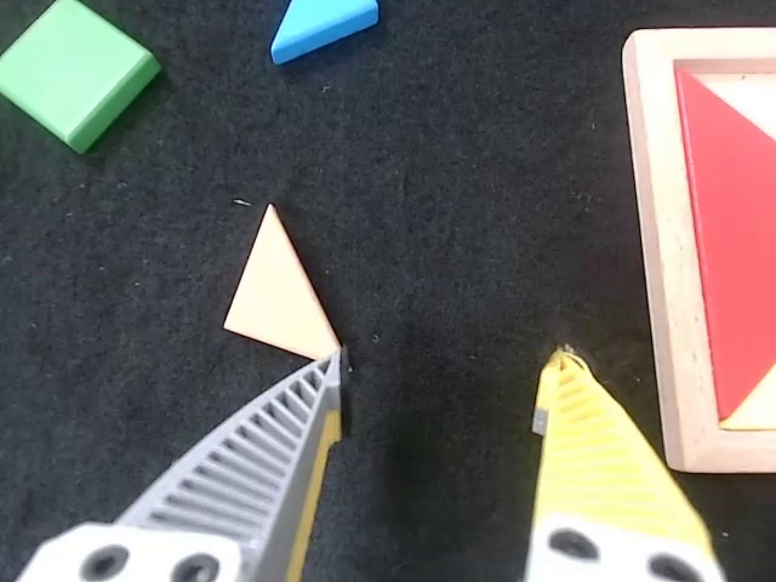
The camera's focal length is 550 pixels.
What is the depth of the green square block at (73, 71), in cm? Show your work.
True size ≈ 3.7 cm
Opposite edges: (27, 30), (121, 113)
Apparent size = sqrt((121 - 27)^2 + (113 - 30)^2) = 125 px
Depth = focal length * true size / apparent size = 550 * 3.7 / 125 = 16.3 cm
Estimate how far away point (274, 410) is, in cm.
10.6
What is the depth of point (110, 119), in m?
0.158
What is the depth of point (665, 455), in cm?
13.9
